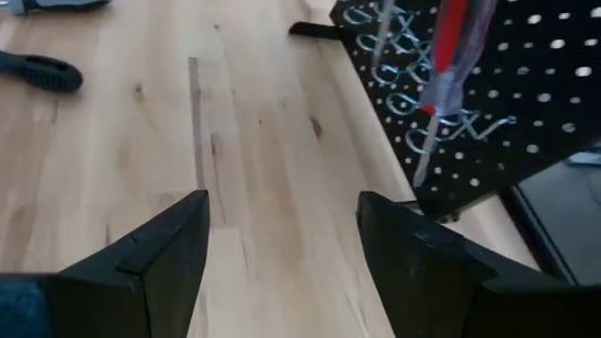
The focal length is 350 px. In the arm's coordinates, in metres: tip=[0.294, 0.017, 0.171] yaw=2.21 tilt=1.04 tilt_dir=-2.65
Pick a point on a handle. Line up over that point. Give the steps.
Handle: pixel (46, 72)
Spot straight below the gripper: (202, 322)
Gap right in the image: about -0.154 m
Gap up in the image: about 0.177 m
Image right, in the arm's axes = (cos(yaw), sin(yaw)) = (cos(2.21), sin(2.21)) = (-0.597, 0.803)
Image up, in the arm's axes = (-sin(yaw), cos(yaw)) = (-0.803, -0.597)
Move = gap right * image right + gap up * image up = -0.154 * (-0.597, 0.803) + 0.177 * (-0.803, -0.597) = (-0.050, -0.229) m
Target = tip + move = (0.294, 0.017) + (-0.050, -0.229) = (0.244, -0.212) m
Length of the move = sqrt((-0.050)^2 + (-0.229)^2) = 0.234 m
Lined up before the move (within 0.02 m)? 0.234 >= 0.02, so no
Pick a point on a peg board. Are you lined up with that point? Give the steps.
Peg board: pixel (533, 81)
Spot straight below the gripper: (202, 322)
Gap right in the image: about 0.206 m
Gap up in the image: about 0.137 m
Image right, in the arm's axes = (cos(yaw), sin(yaw)) = (cos(2.21), sin(2.21)) = (-0.597, 0.803)
Image up, in the arm's axes = (-sin(yaw), cos(yaw)) = (-0.803, -0.597)
Move = gap right * image right + gap up * image up = 0.206 * (-0.597, 0.803) + 0.137 * (-0.803, -0.597) = (-0.233, 0.084) m
Target = tip + move = (0.294, 0.017) + (-0.233, 0.084) = (0.061, 0.101) m
Length of the move = sqrt((-0.233)^2 + 0.084^2) = 0.248 m
Lined up (within 0.02 m)? 0.248 >= 0.02, so no
